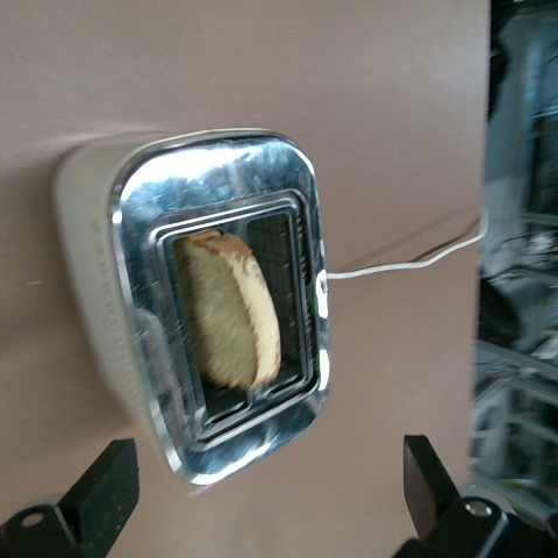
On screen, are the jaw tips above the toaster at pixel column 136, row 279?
no

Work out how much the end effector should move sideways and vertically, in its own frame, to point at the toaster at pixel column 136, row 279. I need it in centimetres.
8.3 cm left; 4.9 cm up

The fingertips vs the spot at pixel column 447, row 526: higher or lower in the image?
higher

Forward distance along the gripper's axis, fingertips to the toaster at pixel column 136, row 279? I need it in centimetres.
roughly 10.1 cm

